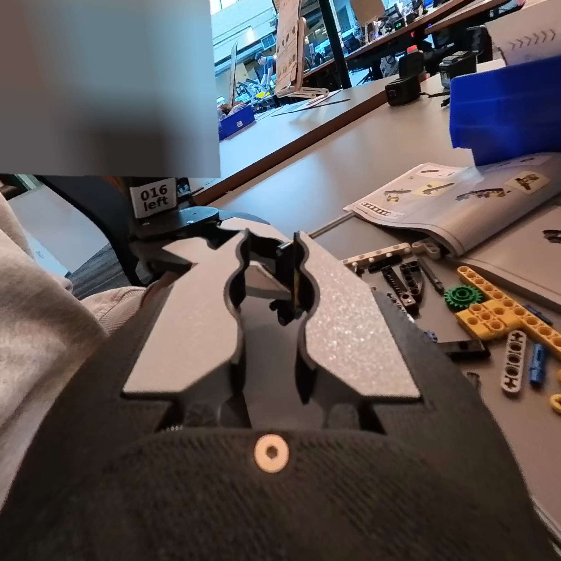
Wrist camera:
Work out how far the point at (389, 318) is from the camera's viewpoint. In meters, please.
That's 0.085 meters.
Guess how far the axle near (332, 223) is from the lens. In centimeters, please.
I'd say 36.6 centimeters.
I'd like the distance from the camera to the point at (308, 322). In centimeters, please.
Somewhere near 8.3 centimeters.
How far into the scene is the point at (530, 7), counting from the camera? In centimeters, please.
The point at (530, 7) sits about 18.5 centimeters away.
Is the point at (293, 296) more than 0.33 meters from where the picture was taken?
No
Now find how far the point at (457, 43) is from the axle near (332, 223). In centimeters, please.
Straight line: 240.1 centimeters.
